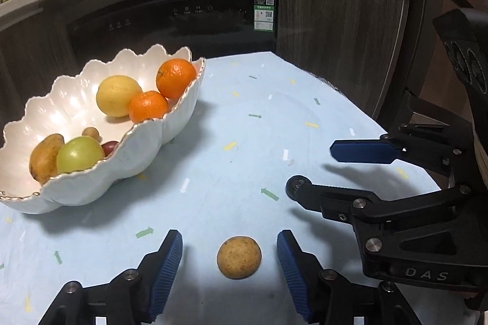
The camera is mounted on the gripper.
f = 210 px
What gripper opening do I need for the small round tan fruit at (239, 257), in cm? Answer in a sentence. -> The real width of the small round tan fruit at (239, 257) is roughly 2.7 centimeters.
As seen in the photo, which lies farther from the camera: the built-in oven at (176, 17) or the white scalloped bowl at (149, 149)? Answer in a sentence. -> Depth comparison of the built-in oven at (176, 17) and the white scalloped bowl at (149, 149): the farther is the built-in oven.
